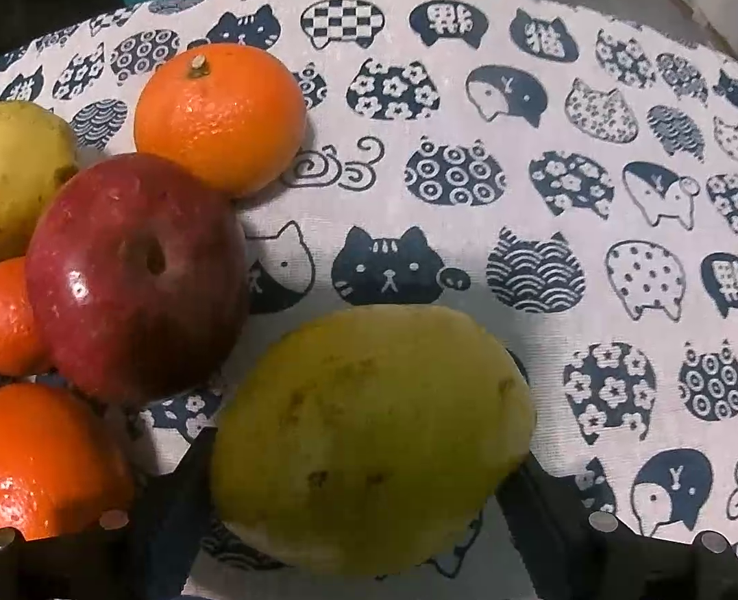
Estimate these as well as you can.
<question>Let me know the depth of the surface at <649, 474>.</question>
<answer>~118 mm.</answer>
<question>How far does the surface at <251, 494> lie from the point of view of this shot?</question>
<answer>~80 mm.</answer>
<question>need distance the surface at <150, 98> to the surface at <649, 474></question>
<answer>~219 mm.</answer>
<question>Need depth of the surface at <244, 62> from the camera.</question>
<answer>~121 mm.</answer>
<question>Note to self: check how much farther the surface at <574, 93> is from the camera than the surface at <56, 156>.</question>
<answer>~51 mm.</answer>
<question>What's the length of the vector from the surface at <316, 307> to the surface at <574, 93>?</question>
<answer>~161 mm.</answer>
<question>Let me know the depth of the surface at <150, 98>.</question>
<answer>~118 mm.</answer>
